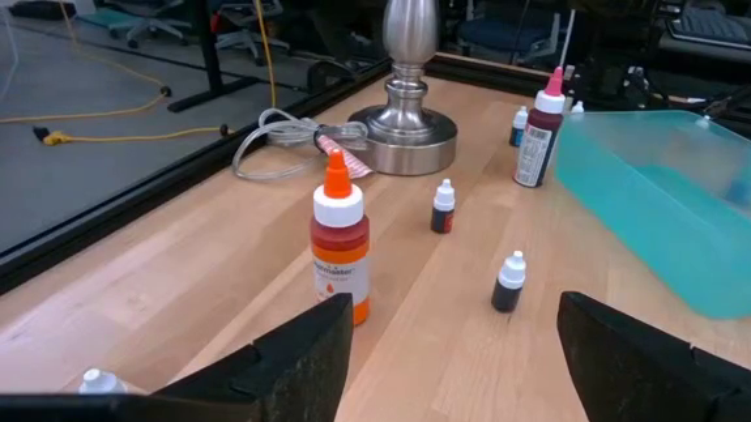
1. If the gripper needs to retreat from the orange-topped bottle at column 341, row 221, does it go left or right from the camera's viewpoint?
right
2. Stretching a string straight from the camera to each, which of the pink-topped bottle at column 543, row 123 or the orange-topped bottle at column 341, row 221 needs more string?
the pink-topped bottle
3. If the robot turns its camera a little to the right, does the pink-topped bottle at column 543, row 123 move toward the middle of the view?
yes
4. Using column numbers that increase to the right, is the column of the orange-topped bottle at column 341, row 221 the smaller number compared with the pink-topped bottle at column 543, row 123?
yes
5. Suppose the wrist-camera picture is spun 180 degrees. Of the pink-topped bottle at column 543, row 123 or the tiny bottle at column 446, row 194, which ends up closer to the image's bottom?
the pink-topped bottle
